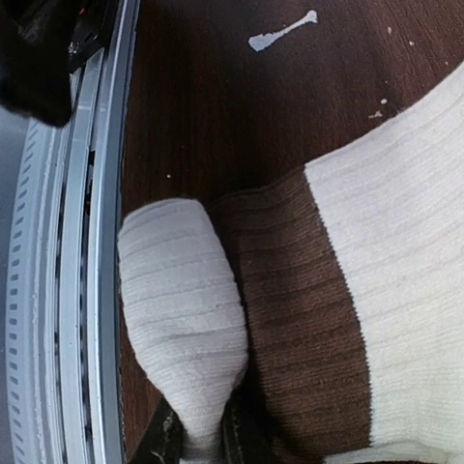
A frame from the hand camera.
Operator: If the goal is to move the gripper away from the small white marking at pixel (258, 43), is the correct sideways direction left or right?
Robot: left
Operator: Which way does the cream sock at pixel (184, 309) have to go in the picture to reach the small white marking? Up or down?
Robot: up
Operator: which direction does the small white marking need to be dragged to reach the cream sock, right or left?
Robot: left
Operator: fingertips short of the small white marking after moving the gripper 30 millimetres forward?
Robot: yes
